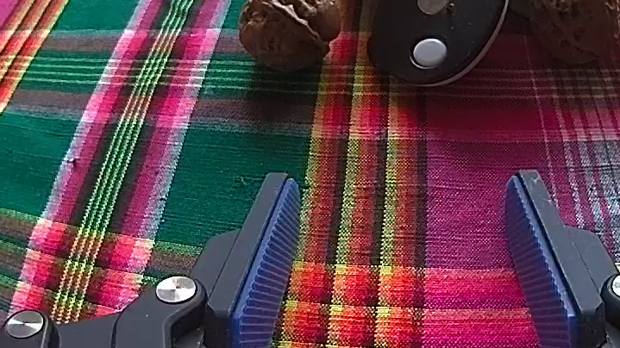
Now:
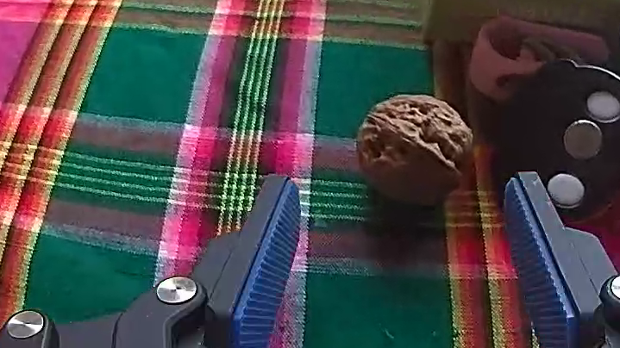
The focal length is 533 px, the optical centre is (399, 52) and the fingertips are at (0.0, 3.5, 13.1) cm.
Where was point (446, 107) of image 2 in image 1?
out of view
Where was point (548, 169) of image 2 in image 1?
[415, 36]
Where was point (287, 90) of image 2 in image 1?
out of view
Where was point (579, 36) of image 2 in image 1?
out of view
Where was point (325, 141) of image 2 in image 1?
[229, 33]
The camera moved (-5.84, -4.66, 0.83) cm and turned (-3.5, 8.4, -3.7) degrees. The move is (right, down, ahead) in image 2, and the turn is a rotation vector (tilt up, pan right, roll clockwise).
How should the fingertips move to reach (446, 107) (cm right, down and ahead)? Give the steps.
Same point in image 1: out of view, so can't triangulate
Depth by eye: about 13.8 cm
Right of the camera = (x - centre x) * depth / focal length = (446 - 399) * 13.8 / 533 = 1.2 cm
Down from the camera = (y - centre y) * depth / focal length = (107 - 52) * 13.8 / 533 = 1.4 cm
From the fingertips = (right, down, depth) - fingertips = (1.2, 1.4, 13.8) - (0.0, 3.5, 13.1) = (1.2, -2.1, 0.7) cm
Would the fingertips close on that exact spot? maybe
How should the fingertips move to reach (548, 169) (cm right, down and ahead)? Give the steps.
Same point in image 1: (415, 36)
Lens distortion: small
Without the rotation = (415, 36) rotated by (3.5, -8.4, 3.7) degrees = (339, 2)
Shift in x = 339 - 548 = -209 px
Pixels from centre = 339 - 399 = -60 px
Depth = (focal length * move right - pixels from centre * move ahead) / shift = (533 * (-5.84) - (-60) * 0.83) / (-209) = (-3112.72 - (-49.8)) / (-209) = -3062.92 / (-209) = 14.7 cm
Right of the camera: about 4.3 cm
Down from the camera: about 3.4 cm
From the fingertips = (right, down, depth) - fingertips = (4.3, 3.4, 14.7) - (0.0, 3.5, 13.1) = (4.3, -0.1, 1.6) cm
Would the fingertips close on that exact spot? maybe
